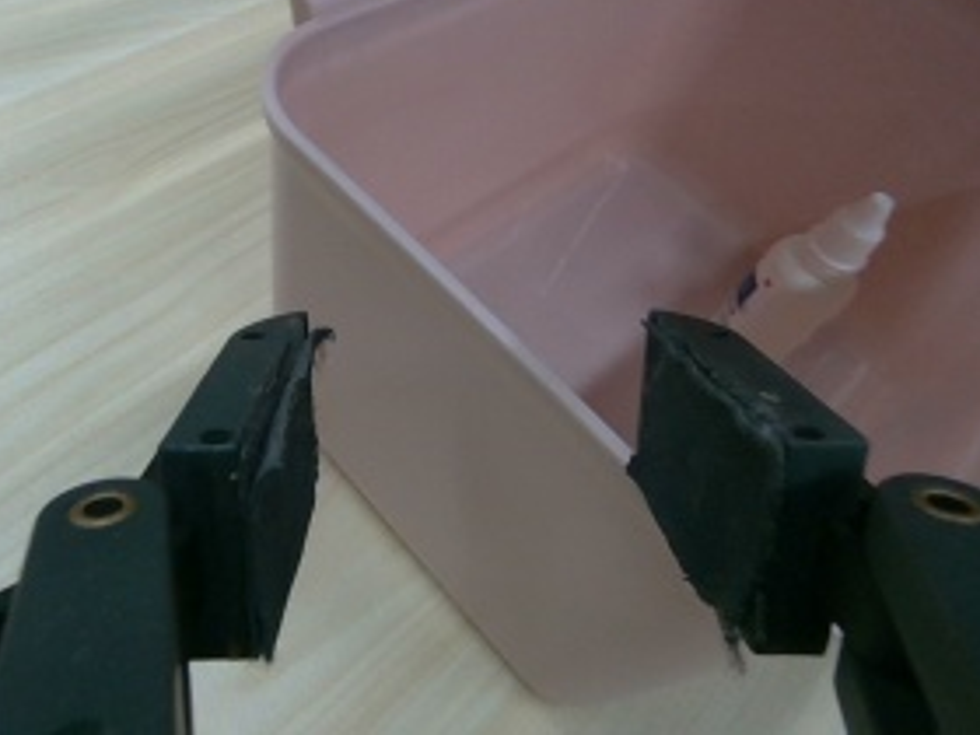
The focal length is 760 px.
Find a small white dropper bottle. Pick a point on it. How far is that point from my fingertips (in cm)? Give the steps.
Where the fingertips would meet: at (485, 365), depth: about 11.4 cm
Small white dropper bottle: at (806, 264), depth: about 25.7 cm
Ahead = object depth - fingertip depth = 25.7 - 11.4 = 14.3 cm
Right of the fingertips: about 12.2 cm
Down from the fingertips: about -2.5 cm
Distance = sqrt(ahead^2 + right^2 + down^2) = sqrt(14.3^2 + 12.2^2 + (-2.5)^2) = 19.0 cm
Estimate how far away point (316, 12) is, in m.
0.175
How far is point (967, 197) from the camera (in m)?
0.255
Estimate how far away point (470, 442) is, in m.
0.162
